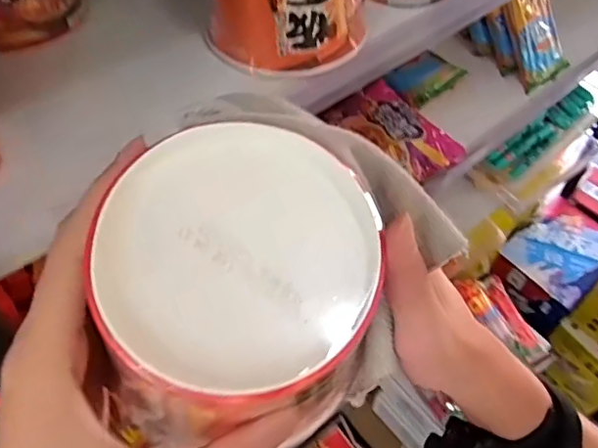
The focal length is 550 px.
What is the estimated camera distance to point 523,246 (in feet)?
4.414

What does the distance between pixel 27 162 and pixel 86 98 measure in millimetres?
76

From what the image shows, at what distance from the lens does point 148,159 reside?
0.212 metres

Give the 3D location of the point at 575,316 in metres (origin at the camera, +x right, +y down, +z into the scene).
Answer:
(0.695, 0.231, 1.364)

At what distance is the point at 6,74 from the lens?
1.584 ft

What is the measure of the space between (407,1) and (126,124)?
11.41 inches

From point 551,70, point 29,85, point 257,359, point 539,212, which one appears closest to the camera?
point 257,359

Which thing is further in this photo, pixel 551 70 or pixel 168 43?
pixel 551 70

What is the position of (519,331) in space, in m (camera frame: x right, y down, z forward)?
(0.455, 0.220, 1.135)

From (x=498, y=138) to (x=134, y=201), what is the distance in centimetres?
84.7

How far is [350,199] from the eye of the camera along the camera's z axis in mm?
228

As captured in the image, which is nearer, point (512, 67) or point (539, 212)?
point (512, 67)

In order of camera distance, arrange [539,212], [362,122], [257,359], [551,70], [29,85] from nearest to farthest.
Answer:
[257,359], [29,85], [362,122], [551,70], [539,212]

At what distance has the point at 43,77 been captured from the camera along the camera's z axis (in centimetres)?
49.9

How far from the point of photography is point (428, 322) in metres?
0.241

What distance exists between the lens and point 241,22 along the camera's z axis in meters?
0.435

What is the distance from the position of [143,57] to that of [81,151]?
0.104 metres

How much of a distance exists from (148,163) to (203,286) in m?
0.050

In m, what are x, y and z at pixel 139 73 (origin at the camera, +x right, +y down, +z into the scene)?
(-0.149, -0.142, 0.523)

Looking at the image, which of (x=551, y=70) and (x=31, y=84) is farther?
(x=551, y=70)

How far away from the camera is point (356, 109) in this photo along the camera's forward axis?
2.460ft

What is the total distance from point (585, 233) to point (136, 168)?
138.4 centimetres

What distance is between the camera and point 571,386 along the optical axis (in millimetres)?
1470
